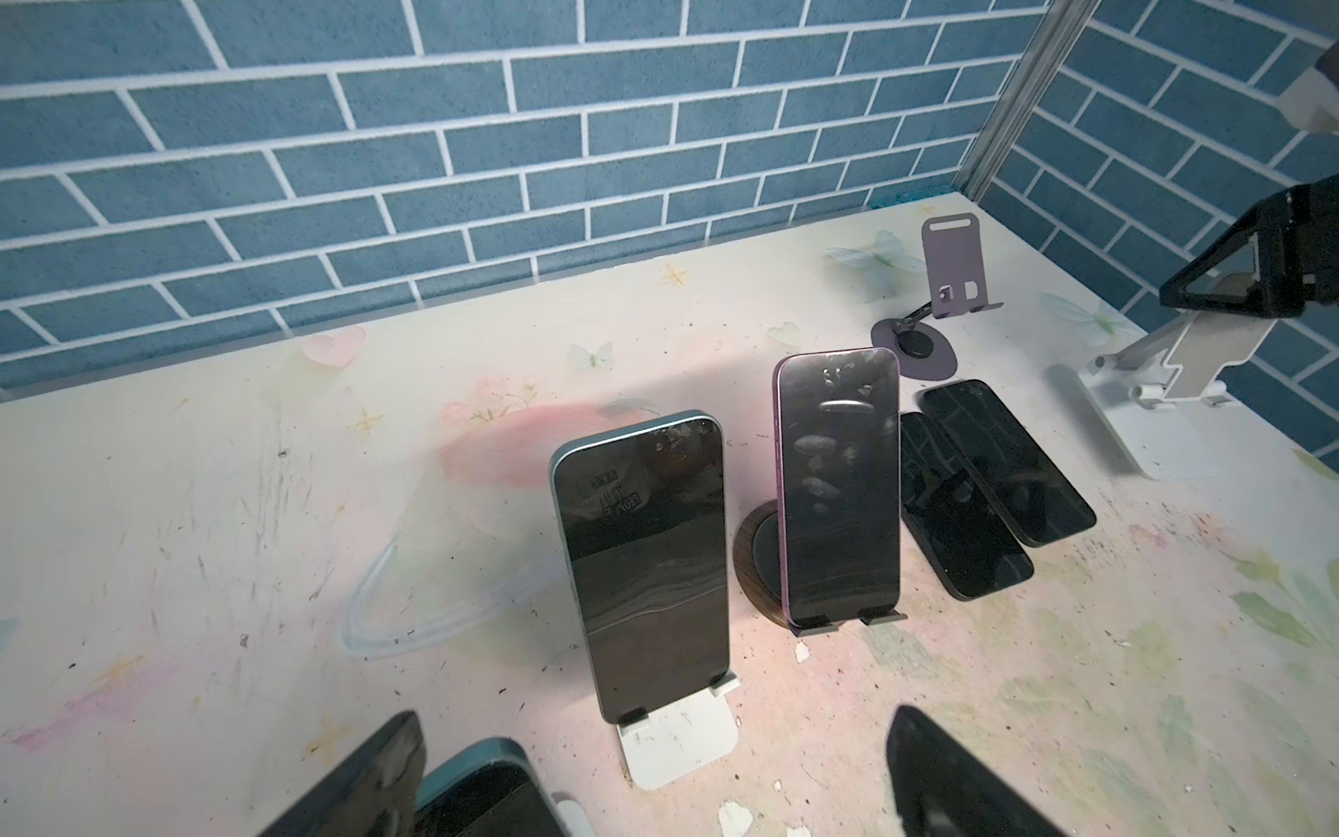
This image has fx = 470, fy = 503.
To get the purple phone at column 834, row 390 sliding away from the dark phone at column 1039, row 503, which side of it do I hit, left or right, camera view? Right.
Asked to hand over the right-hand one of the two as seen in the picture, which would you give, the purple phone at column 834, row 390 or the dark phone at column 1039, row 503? The dark phone.
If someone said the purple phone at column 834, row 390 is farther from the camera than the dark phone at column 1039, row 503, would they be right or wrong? Wrong.
